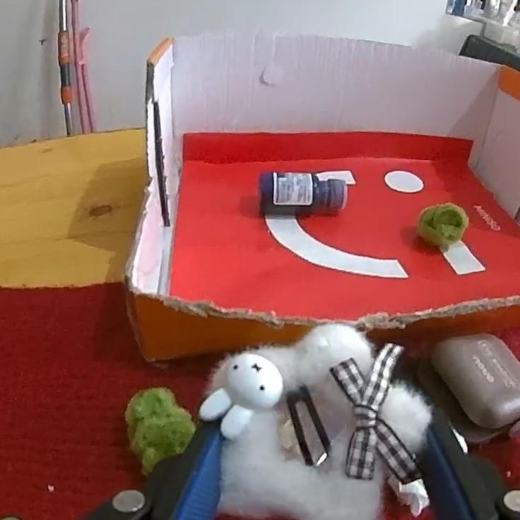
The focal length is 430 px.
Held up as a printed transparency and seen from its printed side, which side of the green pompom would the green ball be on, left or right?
right

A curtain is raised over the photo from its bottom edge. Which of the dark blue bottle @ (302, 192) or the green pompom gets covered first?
the green pompom

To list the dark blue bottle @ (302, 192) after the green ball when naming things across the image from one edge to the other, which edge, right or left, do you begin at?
right

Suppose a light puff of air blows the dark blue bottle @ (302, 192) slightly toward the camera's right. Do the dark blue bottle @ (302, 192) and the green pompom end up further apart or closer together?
further apart

